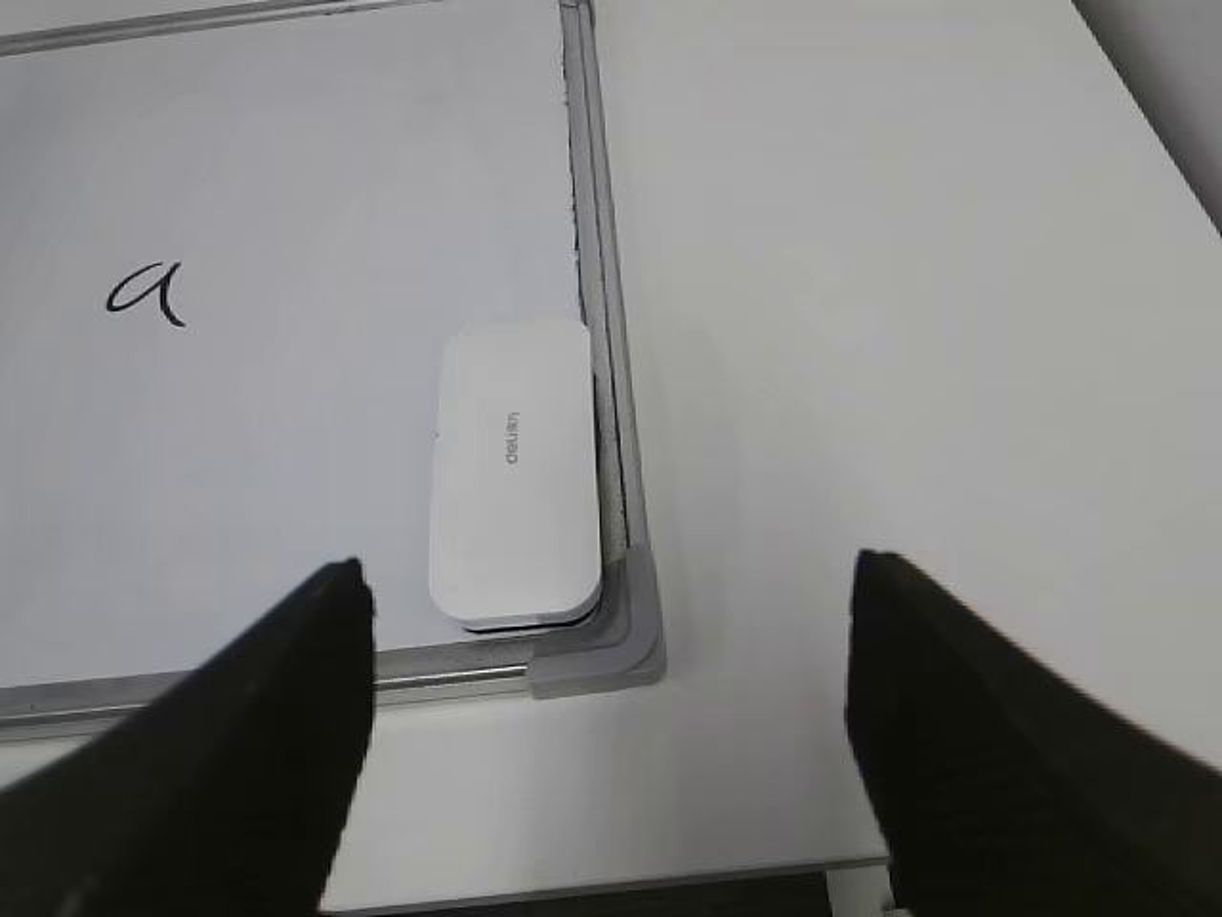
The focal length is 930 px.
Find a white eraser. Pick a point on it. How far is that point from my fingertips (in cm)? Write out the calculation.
Where the fingertips would meet: pixel (606, 620), depth ≈ 12.1 cm
White eraser: pixel (516, 549), depth ≈ 32.2 cm
Ahead = object depth - fingertip depth = 32.2 - 12.1 = 20.1 cm
Right of the fingertips ≈ -3.3 cm
Down from the fingertips ≈ 1.8 cm
Total distance = √(ahead² + right² + down²) = √(20.1² + (-3.3)² + 1.8²) = 20.4 cm
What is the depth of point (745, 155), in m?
0.47
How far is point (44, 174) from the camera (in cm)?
50.0
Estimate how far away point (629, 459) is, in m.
0.37
